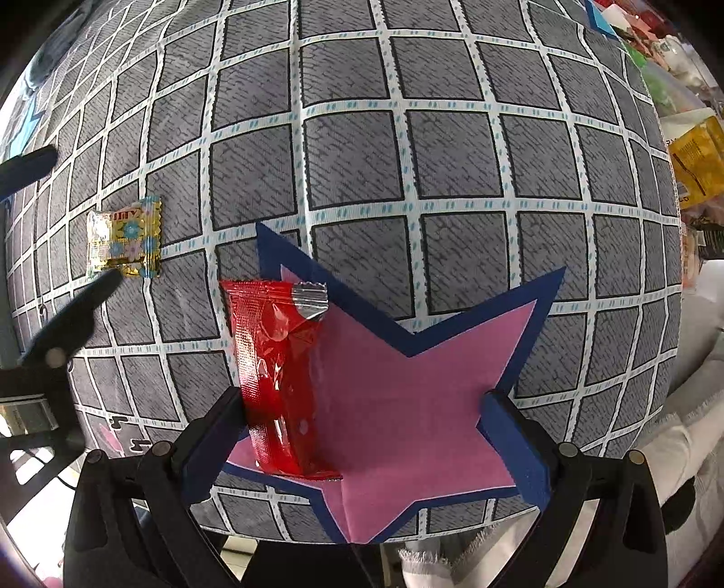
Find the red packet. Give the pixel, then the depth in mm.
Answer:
(276, 376), 92 mm

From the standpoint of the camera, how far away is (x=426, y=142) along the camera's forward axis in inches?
3.53

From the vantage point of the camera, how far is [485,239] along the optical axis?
0.097m

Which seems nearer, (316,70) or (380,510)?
(316,70)

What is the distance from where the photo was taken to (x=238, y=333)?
9.4 cm

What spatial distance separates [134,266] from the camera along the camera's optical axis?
0.332 feet

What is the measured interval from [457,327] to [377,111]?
0.090 m

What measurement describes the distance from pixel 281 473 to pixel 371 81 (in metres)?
0.164

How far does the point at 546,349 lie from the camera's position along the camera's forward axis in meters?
0.104

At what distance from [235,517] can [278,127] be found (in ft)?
0.788

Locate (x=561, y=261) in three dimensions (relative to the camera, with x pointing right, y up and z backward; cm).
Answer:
(8.3, 2.0, -9.5)

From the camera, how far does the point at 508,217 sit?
0.308 ft

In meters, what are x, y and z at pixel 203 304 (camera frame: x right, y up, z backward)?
(-0.072, 0.002, -0.111)

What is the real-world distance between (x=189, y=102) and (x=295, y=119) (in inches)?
2.53

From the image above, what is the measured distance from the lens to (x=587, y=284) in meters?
0.096

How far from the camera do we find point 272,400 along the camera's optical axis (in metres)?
0.093

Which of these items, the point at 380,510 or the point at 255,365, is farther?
the point at 380,510
